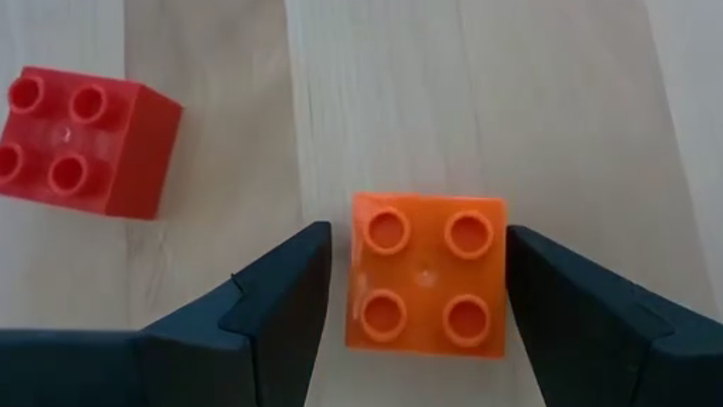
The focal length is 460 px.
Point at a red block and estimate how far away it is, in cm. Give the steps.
Pixel: (78, 158)
Endpoints: (70, 206), (95, 78)
Apparent span = sqrt((95 - 70)^2 + (206 - 78)^2) = 130 px
Physical span: about 2.9 cm
Depth = focal length * physical span / apparent span = 460 * 2.9 / 130 = 10.3 cm
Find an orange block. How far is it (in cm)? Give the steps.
Pixel: (426, 276)
Endpoints: (350, 270), (505, 278)
Apparent span = sqrt((505 - 350)^2 + (278 - 270)^2) = 155 px
Physical span: about 3.0 cm
Depth = focal length * physical span / apparent span = 460 * 3.0 / 155 = 8.9 cm
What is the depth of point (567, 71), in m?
0.108
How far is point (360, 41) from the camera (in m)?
0.115
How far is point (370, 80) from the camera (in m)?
0.113
